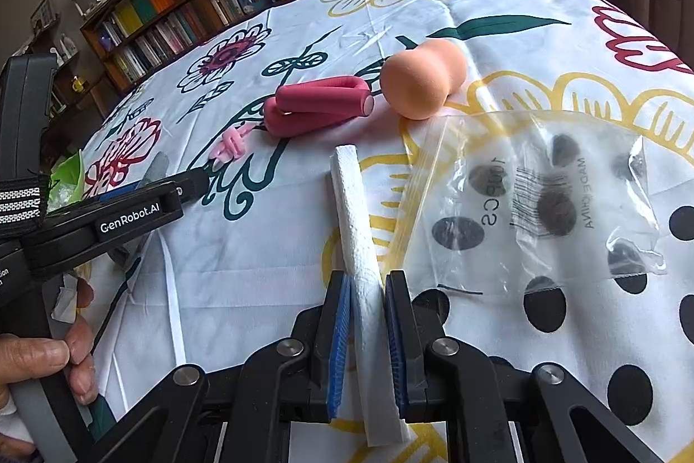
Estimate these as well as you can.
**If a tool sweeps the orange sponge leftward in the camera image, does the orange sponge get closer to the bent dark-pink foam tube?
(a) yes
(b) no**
a

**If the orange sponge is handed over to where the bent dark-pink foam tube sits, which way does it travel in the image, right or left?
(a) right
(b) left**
b

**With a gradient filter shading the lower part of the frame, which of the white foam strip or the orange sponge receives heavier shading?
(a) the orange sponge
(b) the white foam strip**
b

